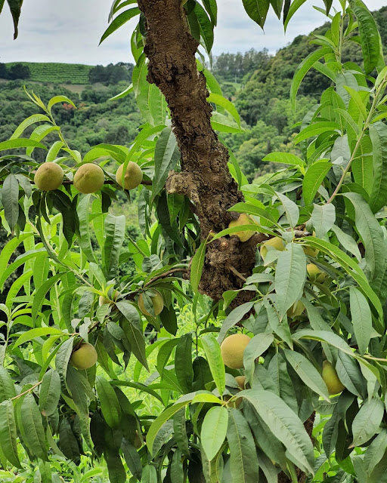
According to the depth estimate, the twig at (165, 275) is 1.54 m from the camera.
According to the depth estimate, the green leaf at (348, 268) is 1.15 m from the camera.
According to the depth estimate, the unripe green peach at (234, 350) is 1.23 m from the camera.
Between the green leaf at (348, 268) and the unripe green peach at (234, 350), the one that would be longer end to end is the green leaf.
